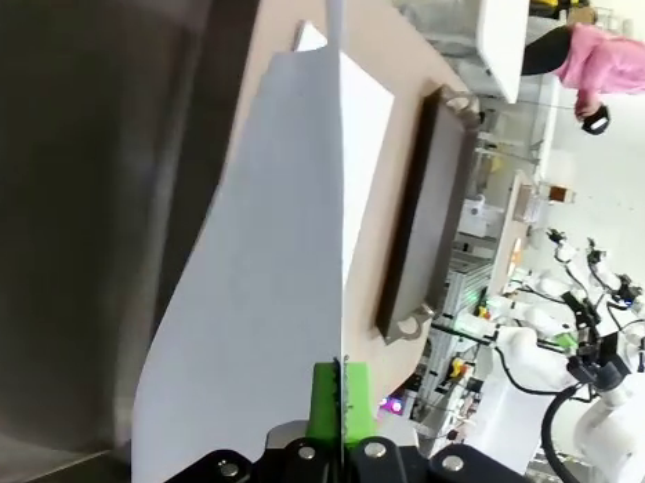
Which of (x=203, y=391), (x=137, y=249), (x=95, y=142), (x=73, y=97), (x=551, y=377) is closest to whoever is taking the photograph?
(x=203, y=391)

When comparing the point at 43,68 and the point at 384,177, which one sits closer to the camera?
the point at 43,68

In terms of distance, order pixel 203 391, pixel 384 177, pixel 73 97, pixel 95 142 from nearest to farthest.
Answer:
pixel 203 391
pixel 73 97
pixel 95 142
pixel 384 177

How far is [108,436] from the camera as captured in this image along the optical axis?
0.299 metres

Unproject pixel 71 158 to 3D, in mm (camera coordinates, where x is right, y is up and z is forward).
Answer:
(-129, 43, 231)

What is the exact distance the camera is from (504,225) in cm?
204.0

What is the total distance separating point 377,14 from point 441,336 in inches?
81.22

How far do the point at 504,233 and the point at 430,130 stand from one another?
5.142ft

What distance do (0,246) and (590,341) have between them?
0.802 metres

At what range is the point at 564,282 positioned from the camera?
4.103 m

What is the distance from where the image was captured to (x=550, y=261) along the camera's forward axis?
4304mm

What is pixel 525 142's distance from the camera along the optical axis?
3.705m

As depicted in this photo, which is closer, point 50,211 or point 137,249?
point 50,211

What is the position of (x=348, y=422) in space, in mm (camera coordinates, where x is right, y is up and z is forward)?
(6, -43, 112)

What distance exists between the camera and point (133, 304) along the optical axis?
297 millimetres

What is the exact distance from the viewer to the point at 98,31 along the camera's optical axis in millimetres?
221

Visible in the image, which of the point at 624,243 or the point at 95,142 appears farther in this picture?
the point at 624,243

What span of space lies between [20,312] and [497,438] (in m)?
2.414

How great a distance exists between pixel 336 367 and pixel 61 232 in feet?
0.589

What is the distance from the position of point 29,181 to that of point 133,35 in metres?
0.096

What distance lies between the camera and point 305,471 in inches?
3.75

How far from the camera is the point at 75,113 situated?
0.225 metres

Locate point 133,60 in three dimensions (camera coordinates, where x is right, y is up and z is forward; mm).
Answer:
(-104, 99, 248)
